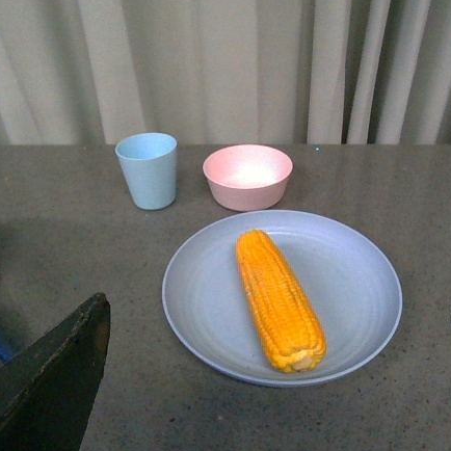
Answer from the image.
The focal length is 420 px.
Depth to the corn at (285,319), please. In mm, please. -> It's about 340 millimeters away.
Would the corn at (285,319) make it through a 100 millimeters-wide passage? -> Yes.
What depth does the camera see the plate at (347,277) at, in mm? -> 432 millimeters or so.
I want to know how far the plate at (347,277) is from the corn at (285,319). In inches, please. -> roughly 4.7 inches
